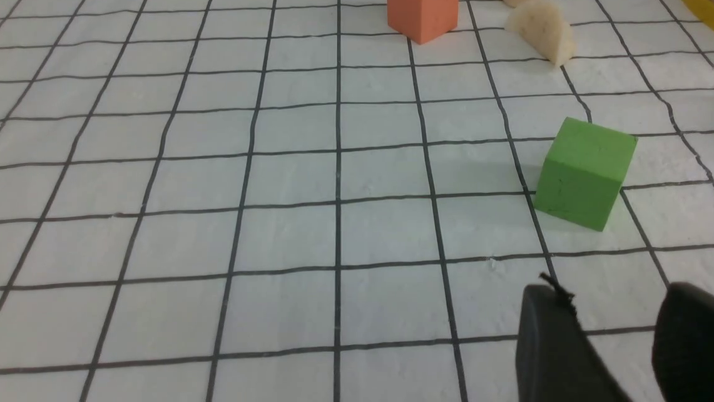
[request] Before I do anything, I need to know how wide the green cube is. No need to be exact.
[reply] The green cube is roughly 0.03m across.
